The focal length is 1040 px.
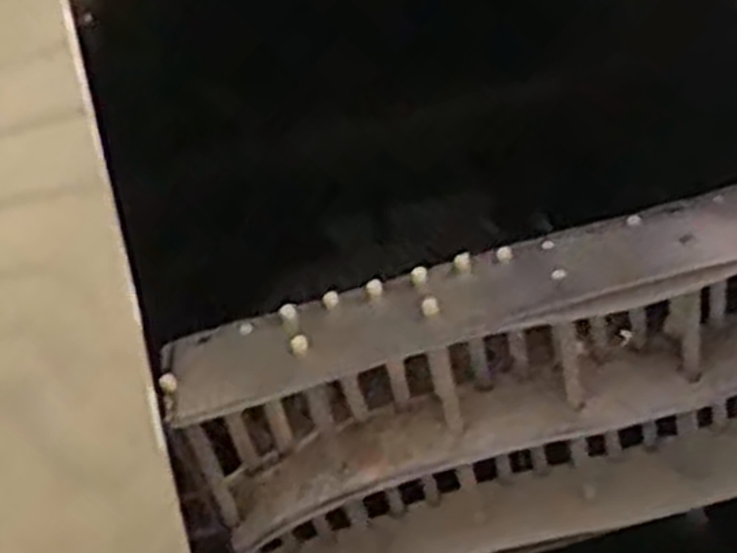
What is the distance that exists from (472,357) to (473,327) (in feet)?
0.275

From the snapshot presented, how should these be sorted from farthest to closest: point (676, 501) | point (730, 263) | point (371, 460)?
point (676, 501)
point (371, 460)
point (730, 263)

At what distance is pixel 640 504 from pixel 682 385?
10.9 centimetres

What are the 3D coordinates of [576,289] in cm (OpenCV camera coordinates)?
(12.5, 0.8, 62.5)

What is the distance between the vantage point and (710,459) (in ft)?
2.542

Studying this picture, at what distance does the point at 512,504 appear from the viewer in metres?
0.765

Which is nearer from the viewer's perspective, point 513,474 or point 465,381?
point 465,381

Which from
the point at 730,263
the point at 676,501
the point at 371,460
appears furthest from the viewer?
the point at 676,501

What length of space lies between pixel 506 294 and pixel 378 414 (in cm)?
13.6

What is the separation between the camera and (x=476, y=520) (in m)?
0.760

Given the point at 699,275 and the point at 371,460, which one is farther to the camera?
the point at 371,460

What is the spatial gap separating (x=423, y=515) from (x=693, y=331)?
241mm

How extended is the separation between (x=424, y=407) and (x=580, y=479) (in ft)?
0.499

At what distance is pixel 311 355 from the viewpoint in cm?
63.1

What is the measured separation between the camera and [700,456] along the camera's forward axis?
0.779 metres

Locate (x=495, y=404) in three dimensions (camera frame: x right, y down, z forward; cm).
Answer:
(8.5, 8.6, 69.5)

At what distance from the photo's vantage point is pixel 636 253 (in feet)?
2.085

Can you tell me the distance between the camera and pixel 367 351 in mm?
633

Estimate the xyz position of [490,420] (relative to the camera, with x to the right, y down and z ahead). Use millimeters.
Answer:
(79, 94, 671)

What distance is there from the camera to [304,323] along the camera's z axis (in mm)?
645

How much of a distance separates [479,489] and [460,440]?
0.125 meters

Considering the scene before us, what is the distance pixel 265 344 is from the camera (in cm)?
63.9
